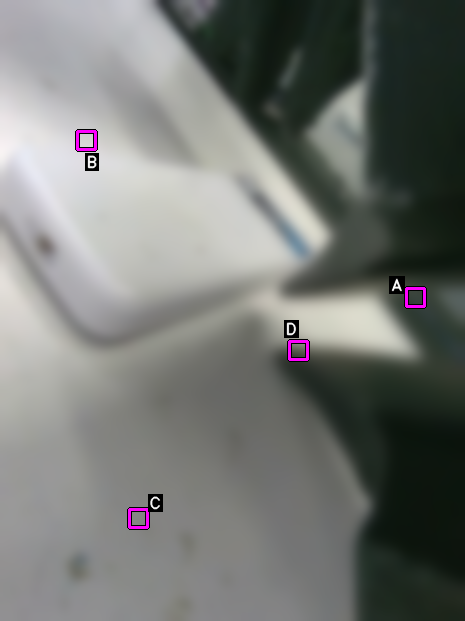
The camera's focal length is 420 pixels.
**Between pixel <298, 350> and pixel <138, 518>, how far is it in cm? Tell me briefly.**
It comes to 7.7 centimetres.

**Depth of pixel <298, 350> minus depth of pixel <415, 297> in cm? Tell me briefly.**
Looks like -16.6 centimetres.

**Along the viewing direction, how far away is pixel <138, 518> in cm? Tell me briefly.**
Close to 8.2 centimetres.

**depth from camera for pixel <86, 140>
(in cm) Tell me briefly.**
Somewhere near 15.9 centimetres.

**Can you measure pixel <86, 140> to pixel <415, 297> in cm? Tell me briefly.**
Best guess: 24.8 centimetres.

